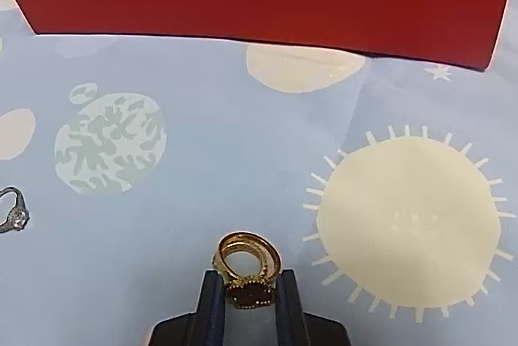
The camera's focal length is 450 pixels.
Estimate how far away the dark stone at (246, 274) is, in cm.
14.6
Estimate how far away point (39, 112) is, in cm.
19.4
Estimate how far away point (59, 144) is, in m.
0.180
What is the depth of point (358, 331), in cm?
12.1
